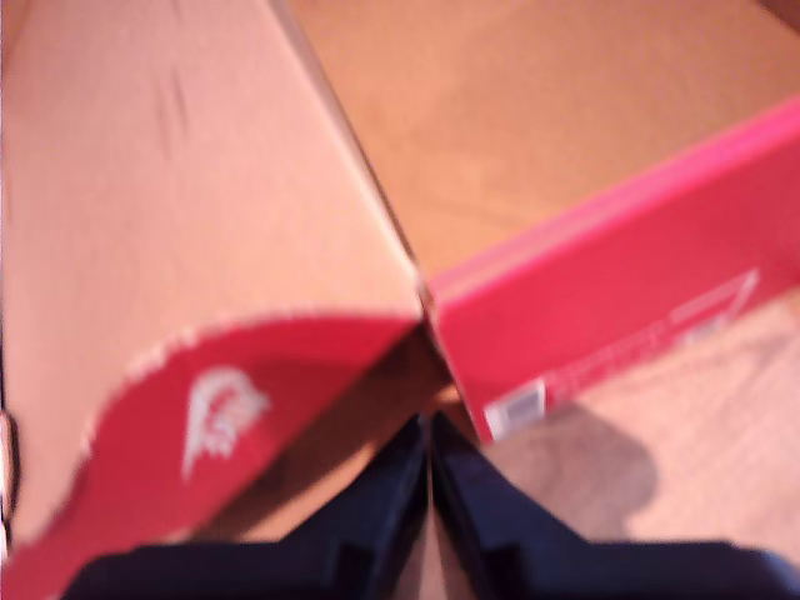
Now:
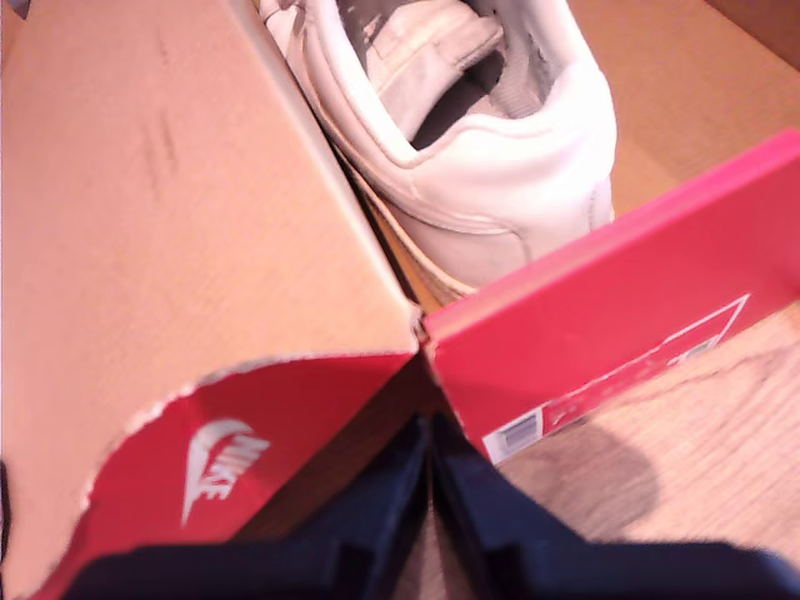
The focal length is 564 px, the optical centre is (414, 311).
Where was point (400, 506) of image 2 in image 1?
on the gripper
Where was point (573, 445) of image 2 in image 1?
[573, 428]
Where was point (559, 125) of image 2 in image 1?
moved
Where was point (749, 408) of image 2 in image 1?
[752, 397]
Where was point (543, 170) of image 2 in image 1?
moved
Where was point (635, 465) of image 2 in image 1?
[635, 450]
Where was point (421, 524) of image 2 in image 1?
on the gripper
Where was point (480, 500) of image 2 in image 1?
on the gripper
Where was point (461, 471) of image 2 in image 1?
on the gripper
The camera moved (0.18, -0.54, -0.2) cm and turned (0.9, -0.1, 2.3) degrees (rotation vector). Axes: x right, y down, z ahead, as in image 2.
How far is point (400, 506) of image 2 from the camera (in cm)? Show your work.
Same point in image 1: it moves with the camera, so can't triangulate
Depth by eye ≈ 9.0 cm
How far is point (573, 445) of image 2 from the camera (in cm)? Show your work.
Same point in image 1: (573, 428)
Lens distortion: small
Without the rotation = (573, 428) rotated by (-0.9, 0.1, -2.3) degrees = (579, 431)
Disparity in y = 431 - 445 = -14 px
Pixels from centre = 431 - 311 = 120 px
Depth = (focal length × move down - pixels from centre × move ahead) / disparity = (564 × (-0.54) - 120 × (-0.2)) / (-14) = (-304.56 - (-24)) / (-14) = -280.56 / (-14) = 20.0 cm
